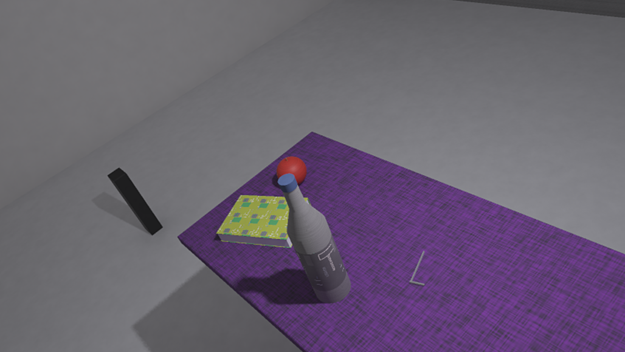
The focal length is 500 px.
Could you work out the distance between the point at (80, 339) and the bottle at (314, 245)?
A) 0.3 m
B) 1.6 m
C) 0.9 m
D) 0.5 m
B)
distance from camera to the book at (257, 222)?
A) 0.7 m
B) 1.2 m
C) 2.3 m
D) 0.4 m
B)
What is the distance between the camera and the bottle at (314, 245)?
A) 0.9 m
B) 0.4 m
A)
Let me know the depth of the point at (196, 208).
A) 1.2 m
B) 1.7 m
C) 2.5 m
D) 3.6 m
C)
